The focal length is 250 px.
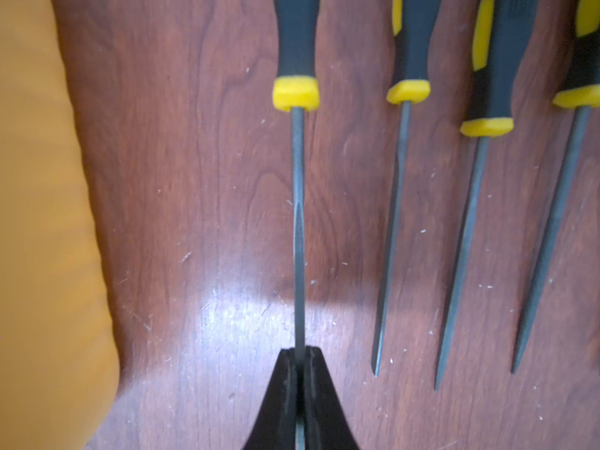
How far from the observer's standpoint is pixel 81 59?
10.7 cm

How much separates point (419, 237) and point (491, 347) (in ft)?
0.212

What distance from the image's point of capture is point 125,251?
0.122 m

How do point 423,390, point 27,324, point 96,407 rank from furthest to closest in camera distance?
point 423,390 → point 96,407 → point 27,324

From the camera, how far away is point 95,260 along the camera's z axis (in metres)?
0.114

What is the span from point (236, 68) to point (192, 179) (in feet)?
0.157

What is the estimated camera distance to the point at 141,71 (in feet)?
0.349

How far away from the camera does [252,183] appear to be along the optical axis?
0.113 metres

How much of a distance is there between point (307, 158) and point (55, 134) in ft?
0.322

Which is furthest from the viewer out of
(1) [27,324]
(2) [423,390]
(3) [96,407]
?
(2) [423,390]

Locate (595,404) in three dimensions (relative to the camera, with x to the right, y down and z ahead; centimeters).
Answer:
(14.9, 8.4, 12.8)

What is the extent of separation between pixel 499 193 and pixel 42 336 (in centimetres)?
18.2

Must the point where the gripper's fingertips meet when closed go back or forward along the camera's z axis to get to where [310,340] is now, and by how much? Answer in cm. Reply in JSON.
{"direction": "forward", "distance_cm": 3.1}

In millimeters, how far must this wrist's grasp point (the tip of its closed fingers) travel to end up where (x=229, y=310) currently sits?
48

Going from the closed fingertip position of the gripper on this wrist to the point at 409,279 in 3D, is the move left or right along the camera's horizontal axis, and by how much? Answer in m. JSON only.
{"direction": "right", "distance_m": 0.050}

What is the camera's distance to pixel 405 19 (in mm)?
87

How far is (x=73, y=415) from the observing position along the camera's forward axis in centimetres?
9.6

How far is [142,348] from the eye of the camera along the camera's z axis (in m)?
0.132

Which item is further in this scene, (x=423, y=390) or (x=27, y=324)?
(x=423, y=390)

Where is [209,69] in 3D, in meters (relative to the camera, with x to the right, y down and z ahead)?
(-0.038, -0.061, 0.105)

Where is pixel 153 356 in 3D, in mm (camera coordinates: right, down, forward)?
(-76, 64, 133)

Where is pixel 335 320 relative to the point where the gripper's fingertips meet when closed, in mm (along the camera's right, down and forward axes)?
(16, -6, 28)

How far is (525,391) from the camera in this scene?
128 mm

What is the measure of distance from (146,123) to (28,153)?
0.040 metres

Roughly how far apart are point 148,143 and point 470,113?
13.6cm

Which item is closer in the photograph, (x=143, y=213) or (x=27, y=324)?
(x=27, y=324)
